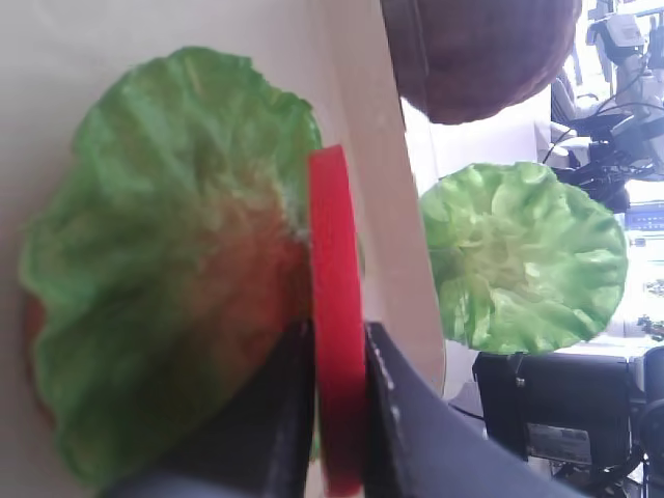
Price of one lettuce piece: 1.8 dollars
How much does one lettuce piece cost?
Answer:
One lettuce piece costs 1.8 dollars.
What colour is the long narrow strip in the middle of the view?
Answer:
The long narrow strip is bright red.
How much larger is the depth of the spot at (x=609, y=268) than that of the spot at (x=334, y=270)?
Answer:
0.173 m
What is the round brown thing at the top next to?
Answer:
It is next to a ruffled green lettuce piece, which sits just below it in the picture.
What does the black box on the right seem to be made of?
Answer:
Hard plastic or metal
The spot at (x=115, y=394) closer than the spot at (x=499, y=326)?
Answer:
yep
